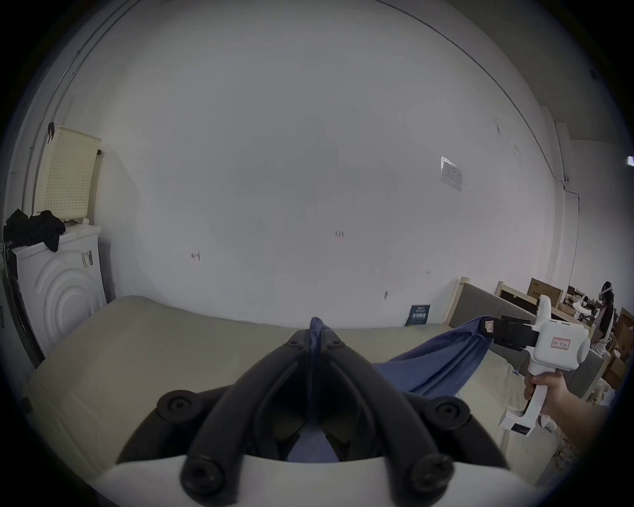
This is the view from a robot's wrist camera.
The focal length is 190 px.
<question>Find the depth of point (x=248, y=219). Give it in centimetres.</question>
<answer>It's roughly 75.9 cm from the lens.</answer>
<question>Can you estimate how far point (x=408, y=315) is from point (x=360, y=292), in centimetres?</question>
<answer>It comes to 41.8 cm.</answer>
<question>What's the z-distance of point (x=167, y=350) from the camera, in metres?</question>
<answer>0.458 m, roughly.</answer>
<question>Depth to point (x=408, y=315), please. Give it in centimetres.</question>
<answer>104.8 cm.</answer>
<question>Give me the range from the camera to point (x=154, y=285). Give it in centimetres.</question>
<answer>Roughly 72.2 cm.</answer>
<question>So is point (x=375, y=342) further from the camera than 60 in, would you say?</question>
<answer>No.</answer>
